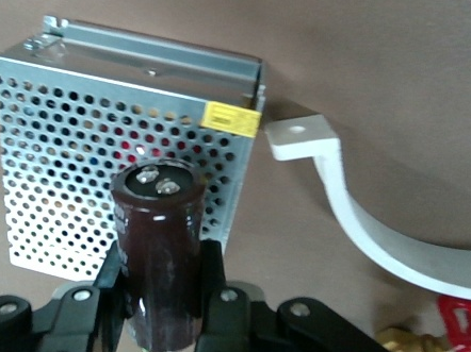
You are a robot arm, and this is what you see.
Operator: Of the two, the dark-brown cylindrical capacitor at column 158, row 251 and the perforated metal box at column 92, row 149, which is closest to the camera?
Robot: the dark-brown cylindrical capacitor
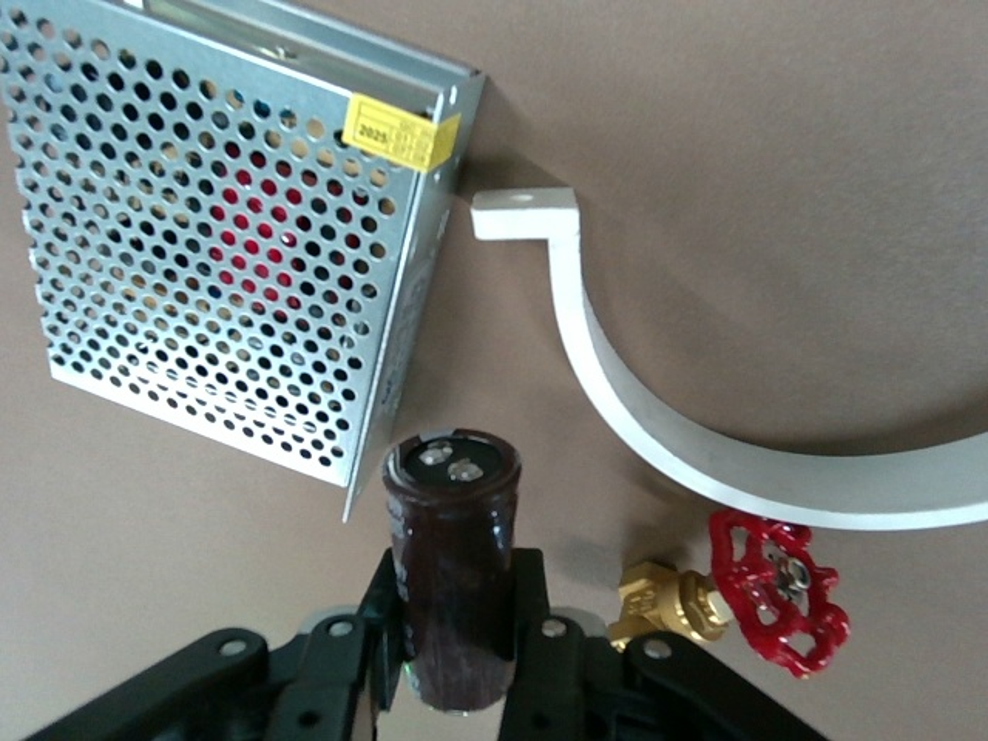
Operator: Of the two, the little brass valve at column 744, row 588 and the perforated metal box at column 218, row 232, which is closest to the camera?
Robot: the perforated metal box
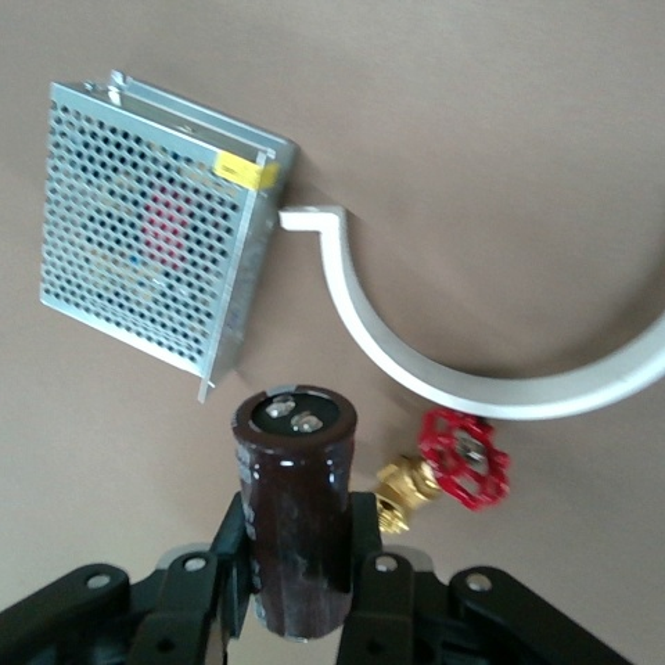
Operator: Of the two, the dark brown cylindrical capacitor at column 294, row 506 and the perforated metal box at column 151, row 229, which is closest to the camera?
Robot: the dark brown cylindrical capacitor
